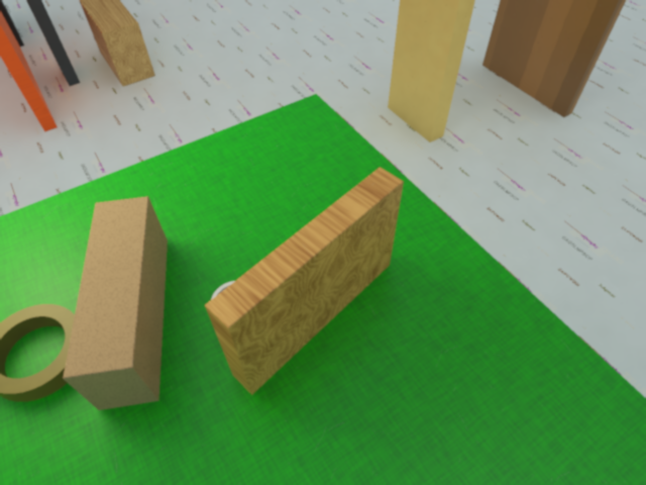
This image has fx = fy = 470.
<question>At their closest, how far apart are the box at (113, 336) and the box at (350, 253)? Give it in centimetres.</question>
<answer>8.1</answer>
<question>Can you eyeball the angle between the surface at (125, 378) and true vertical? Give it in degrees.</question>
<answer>0</answer>
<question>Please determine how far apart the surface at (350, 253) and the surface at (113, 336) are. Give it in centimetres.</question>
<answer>25.3</answer>
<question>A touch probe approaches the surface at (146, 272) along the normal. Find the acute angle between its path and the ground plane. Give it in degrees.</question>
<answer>1</answer>
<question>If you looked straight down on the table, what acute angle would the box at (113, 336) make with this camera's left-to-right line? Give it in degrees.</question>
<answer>81</answer>
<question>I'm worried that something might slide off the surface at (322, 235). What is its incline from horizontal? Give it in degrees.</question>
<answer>0</answer>
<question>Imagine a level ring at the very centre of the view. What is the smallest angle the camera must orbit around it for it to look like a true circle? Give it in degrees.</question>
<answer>38</answer>
